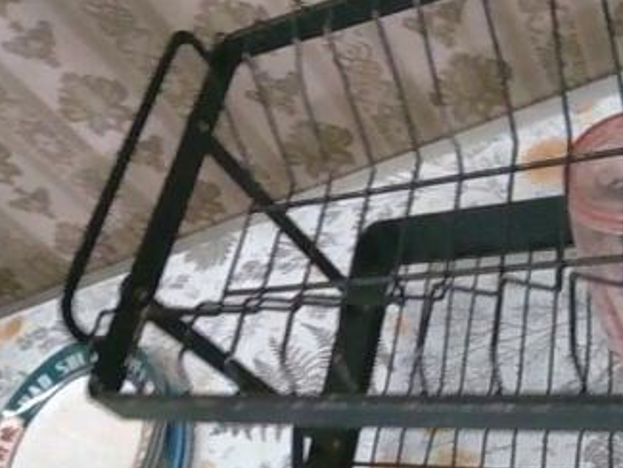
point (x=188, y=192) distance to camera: 0.35 meters.
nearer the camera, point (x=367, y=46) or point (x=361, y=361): Point (x=361, y=361).
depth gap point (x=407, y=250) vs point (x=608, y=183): 0.20 meters.
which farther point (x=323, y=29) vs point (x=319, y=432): Point (x=319, y=432).
